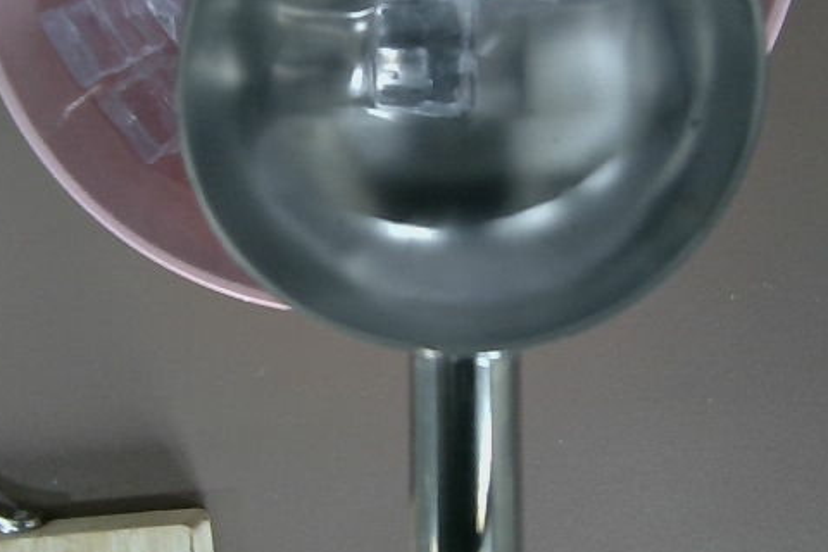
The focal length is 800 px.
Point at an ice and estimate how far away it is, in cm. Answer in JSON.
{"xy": [102, 31], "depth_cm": 21.9}
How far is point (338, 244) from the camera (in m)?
0.13
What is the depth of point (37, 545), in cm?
27.4
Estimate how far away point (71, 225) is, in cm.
29.2
